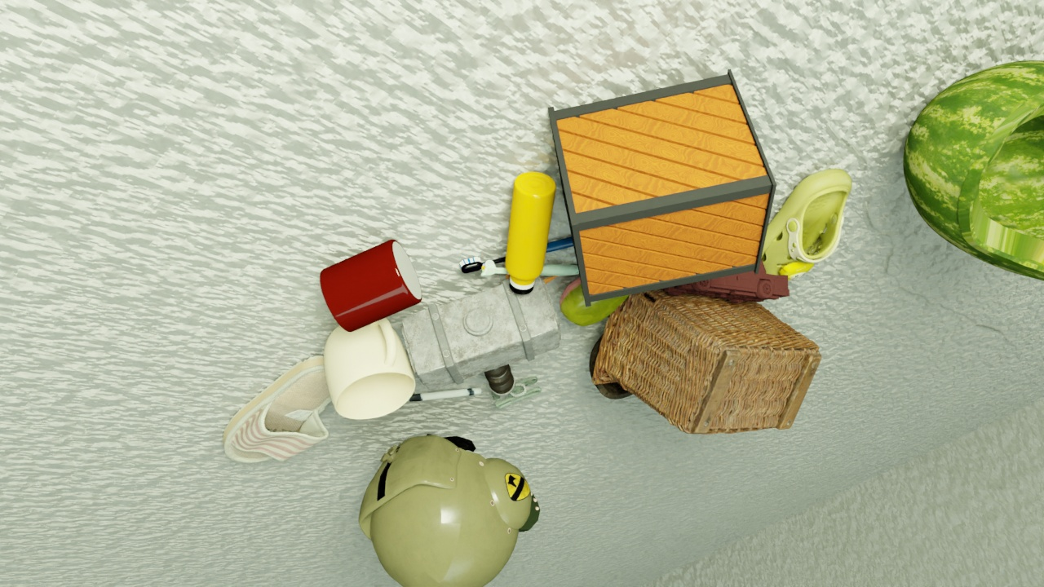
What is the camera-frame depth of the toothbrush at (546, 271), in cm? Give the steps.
Opposite edges: (481, 268), (578, 268)
Physical size across the line of sight: about 11.5 cm
Size in the image = 578 - 481 = 97 px
Focal length: about 750 px
Distance from the camera = focal length * physical size / size in the image = 750 * 11.5 / 97 = 88.9 cm
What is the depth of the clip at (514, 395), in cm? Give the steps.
Opposite edges: (492, 398), (538, 380)
Physical size across the line of sight: about 7.6 cm
Size in the image = sqrt((538 - 492)^2 + (398 - 380)^2) = 49 px
Distance from the camera = focal length * physical size / size in the image = 750 * 7.6 / 49 = 116.3 cm
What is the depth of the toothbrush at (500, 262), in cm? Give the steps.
Opposite edges: (461, 270), (572, 247)
Physical size across the line of sight: about 13.3 cm
Size in the image = sqrt((572 - 461)^2 + (270 - 247)^2) = 113 px
Distance from the camera = focal length * physical size / size in the image = 750 * 13.3 / 113 = 88.3 cm
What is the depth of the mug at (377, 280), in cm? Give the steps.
Opposite edges: (326, 304), (413, 267)
Physical size across the line of sight: about 10.2 cm
Size in the image = sqrt((413 - 326)^2 + (304 - 267)^2) = 95 px
Distance from the camera = focal length * physical size / size in the image = 750 * 10.2 / 95 = 80.5 cm
